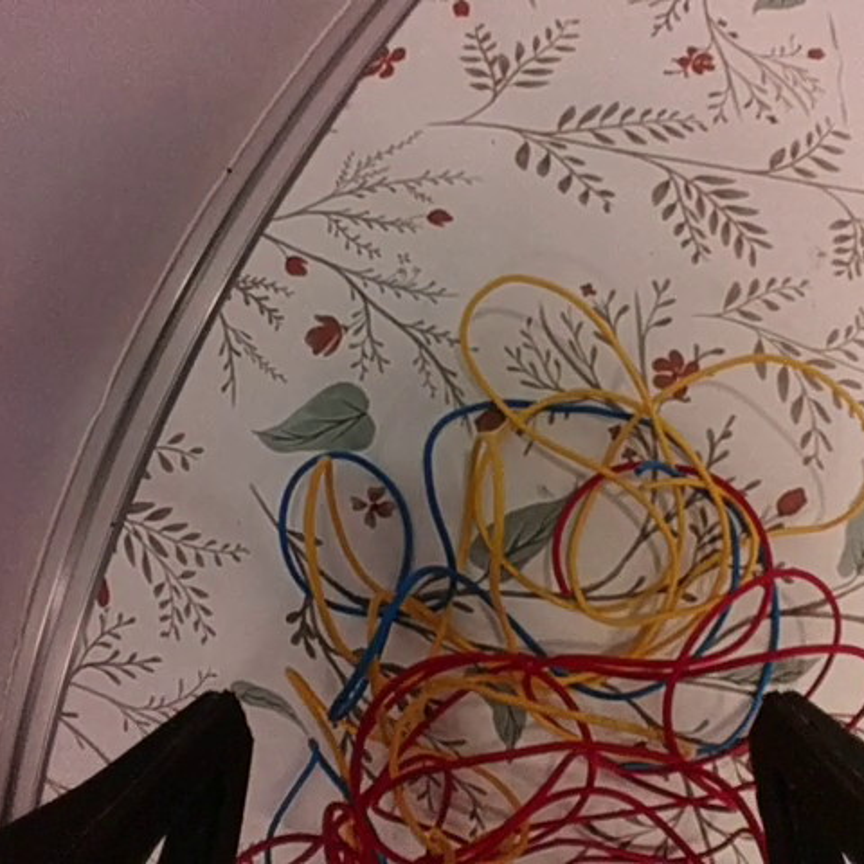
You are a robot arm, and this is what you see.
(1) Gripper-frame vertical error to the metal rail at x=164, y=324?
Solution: 4cm up.
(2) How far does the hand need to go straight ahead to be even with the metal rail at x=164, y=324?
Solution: Approx. 12cm.
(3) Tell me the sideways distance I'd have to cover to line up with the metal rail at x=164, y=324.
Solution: 11cm left.
